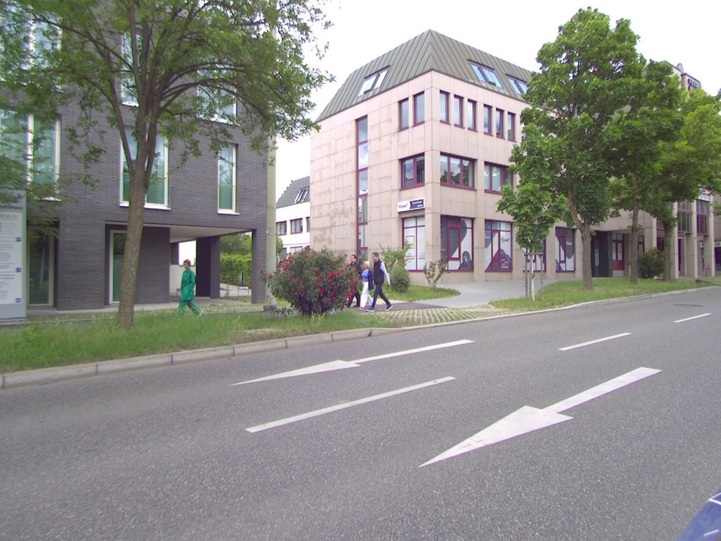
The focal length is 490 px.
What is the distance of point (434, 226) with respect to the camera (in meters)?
26.0

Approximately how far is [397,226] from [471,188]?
15.2 feet

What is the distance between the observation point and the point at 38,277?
1627cm

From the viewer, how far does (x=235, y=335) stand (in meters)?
8.18

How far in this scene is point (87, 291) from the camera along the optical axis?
15.7 m

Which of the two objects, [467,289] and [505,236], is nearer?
[467,289]

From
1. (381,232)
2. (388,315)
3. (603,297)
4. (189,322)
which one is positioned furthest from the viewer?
(381,232)

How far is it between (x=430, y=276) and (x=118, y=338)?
1674 centimetres

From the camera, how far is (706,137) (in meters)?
24.7

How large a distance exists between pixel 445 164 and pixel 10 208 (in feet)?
80.1

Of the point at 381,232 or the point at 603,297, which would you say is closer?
the point at 603,297

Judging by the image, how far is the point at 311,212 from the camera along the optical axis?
3534 centimetres

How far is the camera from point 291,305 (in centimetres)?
1114

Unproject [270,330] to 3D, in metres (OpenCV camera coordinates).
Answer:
(-1.60, 1.01, 8.56)

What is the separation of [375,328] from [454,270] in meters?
18.6

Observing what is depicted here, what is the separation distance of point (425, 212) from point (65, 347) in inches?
868

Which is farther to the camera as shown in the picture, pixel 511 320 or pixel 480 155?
pixel 480 155

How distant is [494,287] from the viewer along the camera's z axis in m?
23.2

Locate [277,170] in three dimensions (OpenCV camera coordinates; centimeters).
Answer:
(-254, -293, 1470)

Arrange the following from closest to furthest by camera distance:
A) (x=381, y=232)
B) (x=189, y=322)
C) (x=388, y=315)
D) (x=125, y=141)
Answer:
(x=125, y=141)
(x=189, y=322)
(x=388, y=315)
(x=381, y=232)

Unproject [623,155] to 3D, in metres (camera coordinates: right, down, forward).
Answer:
(10.95, -4.62, 20.96)

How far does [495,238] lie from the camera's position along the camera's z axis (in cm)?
2985

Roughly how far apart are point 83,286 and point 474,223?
807 inches
